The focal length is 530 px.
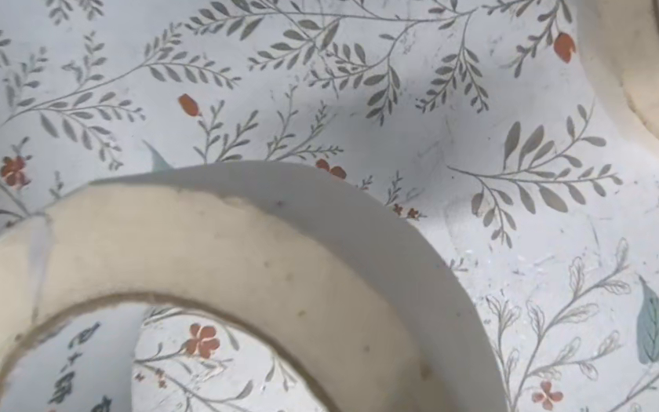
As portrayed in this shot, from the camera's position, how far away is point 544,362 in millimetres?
212

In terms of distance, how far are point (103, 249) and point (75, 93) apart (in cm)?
18.4

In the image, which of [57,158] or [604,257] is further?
[57,158]

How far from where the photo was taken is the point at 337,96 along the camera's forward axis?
0.724ft

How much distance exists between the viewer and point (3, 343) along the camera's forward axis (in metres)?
0.107

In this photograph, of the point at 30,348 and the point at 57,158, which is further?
the point at 57,158

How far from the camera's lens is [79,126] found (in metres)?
0.256

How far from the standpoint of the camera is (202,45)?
0.234 meters

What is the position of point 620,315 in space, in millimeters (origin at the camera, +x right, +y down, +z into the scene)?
(121, 43, 199)

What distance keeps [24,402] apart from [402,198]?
0.140m

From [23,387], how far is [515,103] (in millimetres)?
169

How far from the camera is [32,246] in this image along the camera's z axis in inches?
3.89

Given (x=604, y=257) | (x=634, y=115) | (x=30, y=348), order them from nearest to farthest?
(x=30, y=348) → (x=634, y=115) → (x=604, y=257)

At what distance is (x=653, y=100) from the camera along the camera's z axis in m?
0.153

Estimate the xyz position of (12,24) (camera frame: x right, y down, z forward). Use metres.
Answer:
(-0.128, -0.072, 0.257)

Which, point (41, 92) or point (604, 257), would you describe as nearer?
point (604, 257)

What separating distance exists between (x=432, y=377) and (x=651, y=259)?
165 mm

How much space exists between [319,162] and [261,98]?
3.4 centimetres

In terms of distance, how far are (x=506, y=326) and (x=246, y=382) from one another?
0.119 meters

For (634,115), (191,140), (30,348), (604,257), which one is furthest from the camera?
(191,140)

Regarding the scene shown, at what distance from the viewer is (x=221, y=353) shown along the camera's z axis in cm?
25.5

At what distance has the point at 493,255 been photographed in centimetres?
21.2

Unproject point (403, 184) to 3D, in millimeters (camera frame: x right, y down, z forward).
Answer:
(33, -8, 218)
